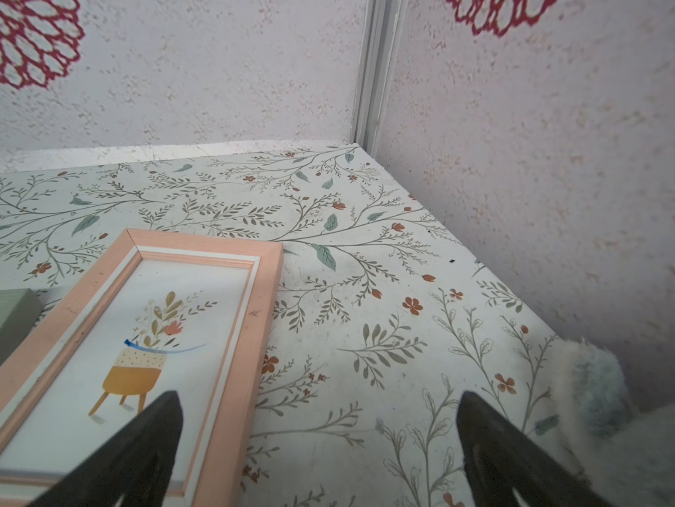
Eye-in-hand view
Q1. Estimate how far from the lens the surface at [68, 22] is. Round it.
A1. 31 cm

Q2. Estimate how far from the lens the surface at [474, 373] is. Round it.
A2. 21 cm

Q3. Estimate how far from the lens the surface at [19, 300] is. Round it.
A3. 19 cm

Q4. Estimate how far from the lens the surface at [98, 171] is. Round it.
A4. 36 cm

Q5. Estimate how far from the lens the surface at [139, 355] is. Round it.
A5. 19 cm

Q6. Estimate how far from the lens the surface at [206, 69] is. Round it.
A6. 38 cm

Q7. I need to know: is the surface at [549, 472] over 4 cm from the camera? Reply YES or NO.
A7. YES

